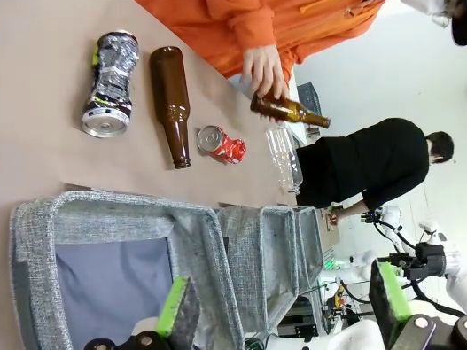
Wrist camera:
Prompt: Does the crushed red can @ (213, 142) measure wider than 0.1 m? (Y/N)
Response: N

Prompt: The dark can @ (106, 115) is the destination. Which way should the crushed red can @ (213, 142) be pushed: left or right?
Response: left

Prompt: Moving the dark can @ (106, 115) so it sits at the brown bottle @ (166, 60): farther from the camera, or closer to the camera?
Response: farther

Prompt: With the brown bottle as the reference, is the crushed red can @ (213, 142) down or up on screen?
Response: down

Prompt: If the gripper picked up the dark can @ (106, 115), would it bring it closer to the camera or farther from the camera to place it at the crushed red can @ (213, 142)?
Response: farther

